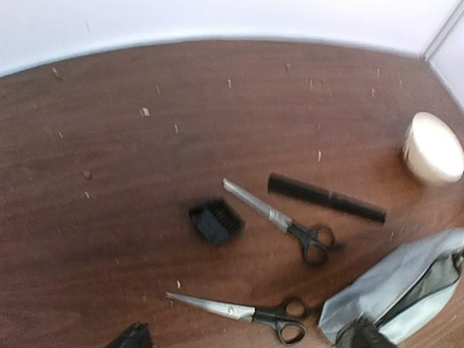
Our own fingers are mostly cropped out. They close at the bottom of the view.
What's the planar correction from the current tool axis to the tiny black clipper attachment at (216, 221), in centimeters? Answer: left 4.0 cm / down 6.3 cm
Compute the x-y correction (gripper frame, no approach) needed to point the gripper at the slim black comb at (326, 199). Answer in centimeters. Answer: right 9.5 cm / down 6.1 cm
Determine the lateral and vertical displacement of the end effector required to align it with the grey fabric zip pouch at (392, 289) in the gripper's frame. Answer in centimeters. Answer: right 12.2 cm / down 7.4 cm
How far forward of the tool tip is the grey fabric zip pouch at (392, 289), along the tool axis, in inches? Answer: 3.9 in
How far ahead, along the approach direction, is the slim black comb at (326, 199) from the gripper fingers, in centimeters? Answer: 25.8 cm
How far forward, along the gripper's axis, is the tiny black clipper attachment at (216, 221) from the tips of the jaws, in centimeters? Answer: 20.2 cm
